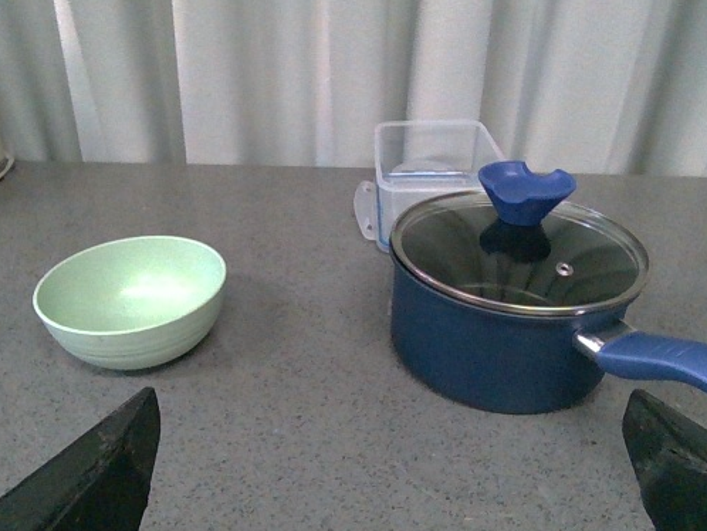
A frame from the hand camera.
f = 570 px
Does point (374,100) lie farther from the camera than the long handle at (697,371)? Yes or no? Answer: Yes
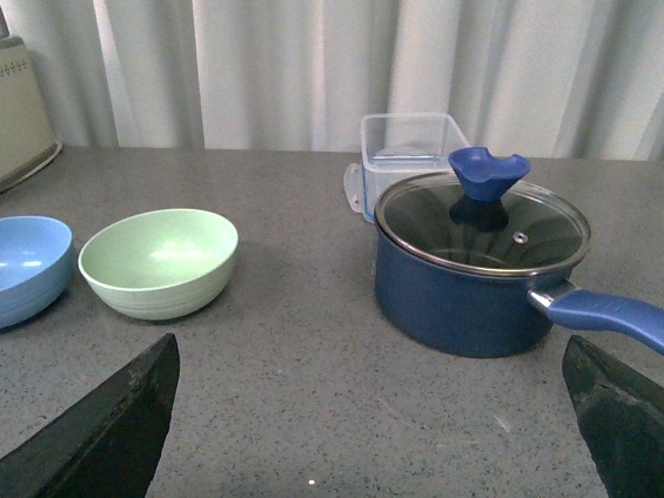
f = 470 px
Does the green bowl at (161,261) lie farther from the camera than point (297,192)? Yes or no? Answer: No
